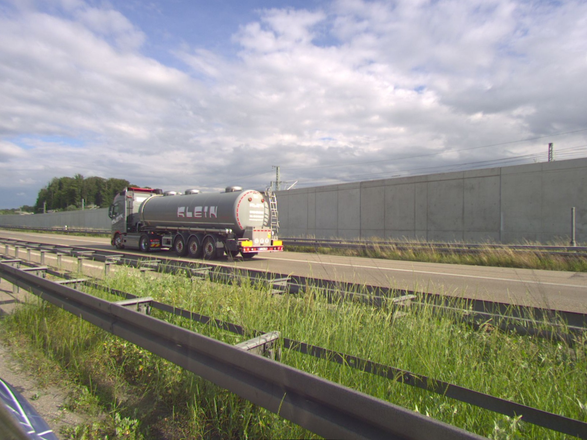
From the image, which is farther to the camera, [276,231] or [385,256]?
[385,256]

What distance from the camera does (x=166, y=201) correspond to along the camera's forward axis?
2047 cm

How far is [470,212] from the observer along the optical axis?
22889 millimetres

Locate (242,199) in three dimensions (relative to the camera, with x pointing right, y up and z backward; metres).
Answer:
(-2.18, 0.86, -15.83)

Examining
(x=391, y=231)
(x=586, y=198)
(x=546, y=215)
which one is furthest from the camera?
(x=391, y=231)

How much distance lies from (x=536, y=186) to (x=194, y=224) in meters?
19.0

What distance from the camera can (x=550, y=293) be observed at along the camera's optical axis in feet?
28.3

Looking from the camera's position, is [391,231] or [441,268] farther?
[391,231]

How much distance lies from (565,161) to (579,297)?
49.8ft

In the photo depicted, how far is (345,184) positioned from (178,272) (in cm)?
2389

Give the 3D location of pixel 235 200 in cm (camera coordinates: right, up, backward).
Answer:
(-252, 82, -1608)

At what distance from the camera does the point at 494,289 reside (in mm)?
9067

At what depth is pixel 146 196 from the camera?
72.8 ft

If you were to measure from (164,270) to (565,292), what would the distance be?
9.25 m

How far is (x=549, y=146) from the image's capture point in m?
47.7

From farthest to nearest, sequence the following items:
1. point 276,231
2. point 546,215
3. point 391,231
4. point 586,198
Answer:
point 391,231 > point 546,215 > point 586,198 > point 276,231

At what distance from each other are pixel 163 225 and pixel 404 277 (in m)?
14.0

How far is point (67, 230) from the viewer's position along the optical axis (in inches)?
2227

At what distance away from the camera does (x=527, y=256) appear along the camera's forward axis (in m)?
15.3

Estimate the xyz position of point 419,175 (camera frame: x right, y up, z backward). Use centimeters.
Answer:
(874, 300, -2515)

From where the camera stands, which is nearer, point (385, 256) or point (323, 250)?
point (385, 256)

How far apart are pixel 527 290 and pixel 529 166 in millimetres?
15053

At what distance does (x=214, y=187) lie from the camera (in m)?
18.3
